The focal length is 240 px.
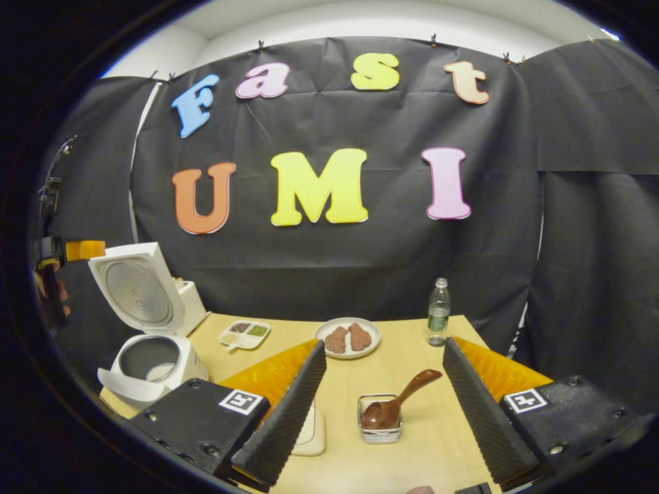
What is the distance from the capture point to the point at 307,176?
32.57 inches

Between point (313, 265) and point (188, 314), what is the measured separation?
0.518 metres

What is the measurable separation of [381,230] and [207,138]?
0.846 metres

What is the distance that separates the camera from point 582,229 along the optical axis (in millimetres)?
478

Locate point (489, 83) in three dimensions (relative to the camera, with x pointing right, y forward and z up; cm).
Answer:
(67.2, 65.5, 89.5)

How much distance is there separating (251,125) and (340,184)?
47.4 cm

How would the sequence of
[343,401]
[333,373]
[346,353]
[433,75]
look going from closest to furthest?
[343,401], [333,373], [346,353], [433,75]

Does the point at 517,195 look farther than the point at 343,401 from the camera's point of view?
Yes

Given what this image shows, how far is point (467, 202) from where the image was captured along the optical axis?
0.762 metres

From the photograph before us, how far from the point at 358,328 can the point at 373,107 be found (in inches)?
35.48

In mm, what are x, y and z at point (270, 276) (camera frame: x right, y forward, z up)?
(-229, 880, -126)

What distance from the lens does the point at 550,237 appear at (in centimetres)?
64.9

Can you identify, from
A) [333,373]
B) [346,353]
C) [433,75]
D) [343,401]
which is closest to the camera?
[343,401]

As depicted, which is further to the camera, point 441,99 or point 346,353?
point 441,99

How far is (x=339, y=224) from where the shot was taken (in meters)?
0.838

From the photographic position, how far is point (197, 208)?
85.5 centimetres

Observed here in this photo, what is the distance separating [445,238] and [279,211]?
62.2 cm

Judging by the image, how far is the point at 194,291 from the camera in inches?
30.43

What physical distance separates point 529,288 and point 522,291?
0.152 ft

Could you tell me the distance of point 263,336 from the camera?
686 millimetres

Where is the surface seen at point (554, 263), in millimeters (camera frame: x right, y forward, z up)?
(886, 627, -73)

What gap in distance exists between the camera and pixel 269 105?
779 mm
